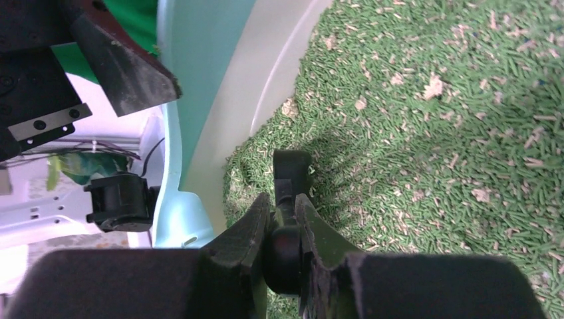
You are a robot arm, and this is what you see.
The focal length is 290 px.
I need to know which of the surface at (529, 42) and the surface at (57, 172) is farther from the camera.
The more distant is the surface at (57, 172).
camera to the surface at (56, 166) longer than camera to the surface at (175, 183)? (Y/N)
Y.
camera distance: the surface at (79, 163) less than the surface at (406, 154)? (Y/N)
N.
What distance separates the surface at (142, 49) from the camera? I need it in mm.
Somewhere near 157 millimeters.
